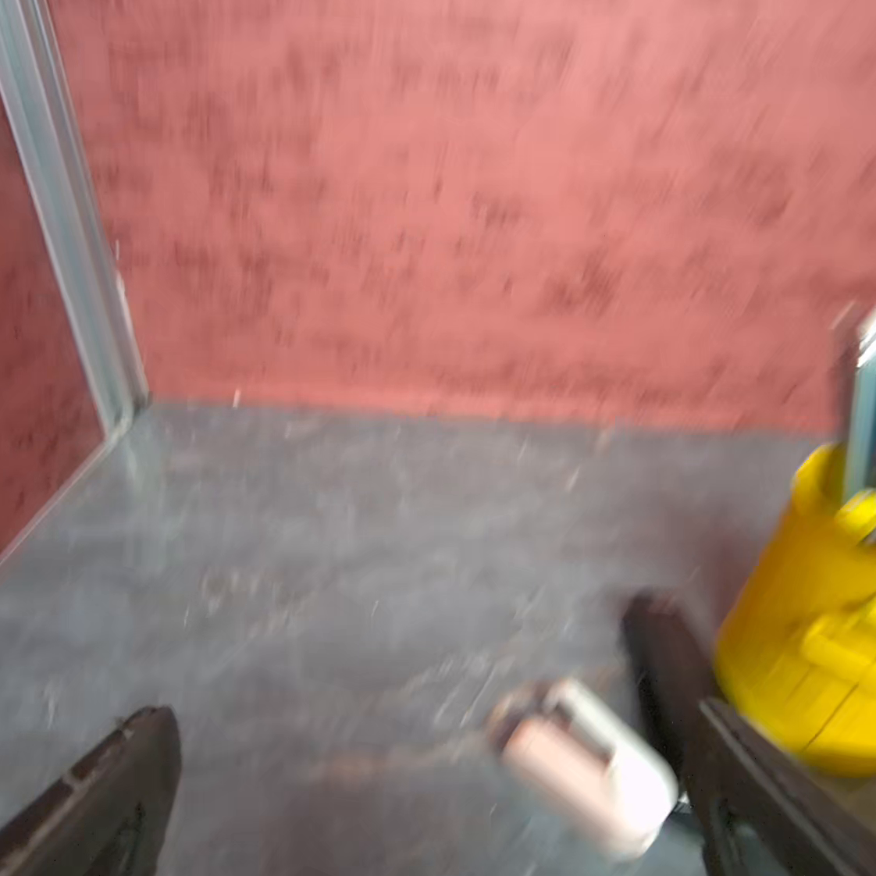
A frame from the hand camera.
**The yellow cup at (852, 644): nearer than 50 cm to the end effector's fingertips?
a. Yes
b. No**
a

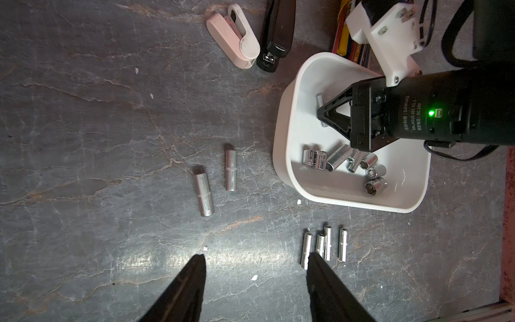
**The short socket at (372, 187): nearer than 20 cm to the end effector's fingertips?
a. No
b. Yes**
a

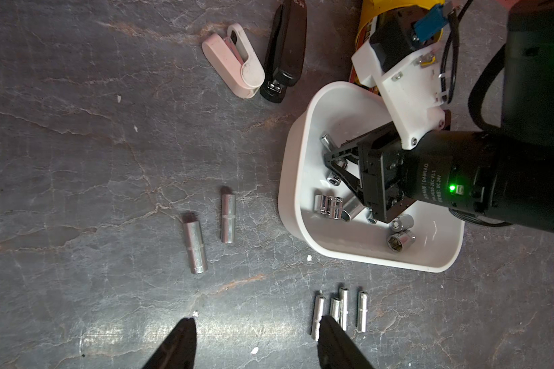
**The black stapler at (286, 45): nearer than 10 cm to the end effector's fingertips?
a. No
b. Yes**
a

